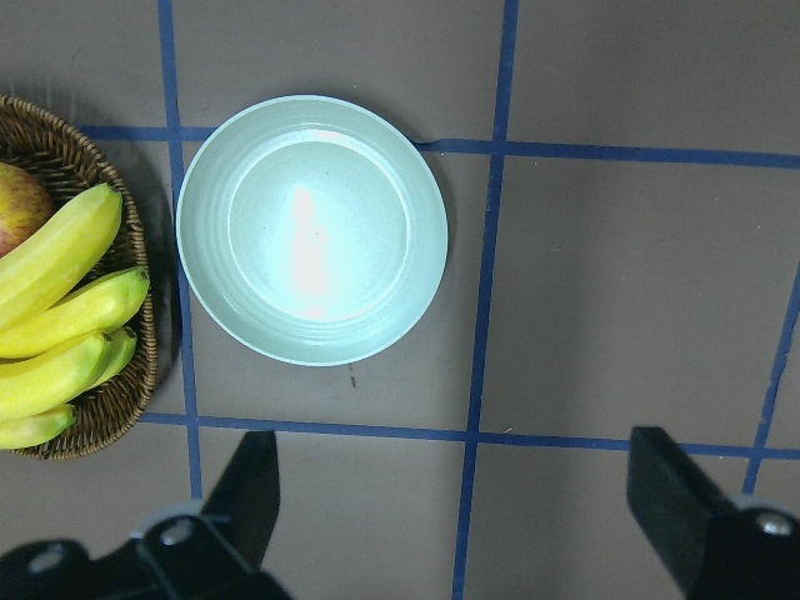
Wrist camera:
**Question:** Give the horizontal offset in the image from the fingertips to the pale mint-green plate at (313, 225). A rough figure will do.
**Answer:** left 0.09 metres

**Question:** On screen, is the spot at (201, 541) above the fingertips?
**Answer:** no

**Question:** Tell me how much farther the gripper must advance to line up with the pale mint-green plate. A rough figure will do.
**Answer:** 0.29 metres

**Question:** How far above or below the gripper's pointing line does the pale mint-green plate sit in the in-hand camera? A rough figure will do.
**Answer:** up 0.03 metres

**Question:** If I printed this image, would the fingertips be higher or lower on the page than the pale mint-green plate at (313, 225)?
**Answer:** lower

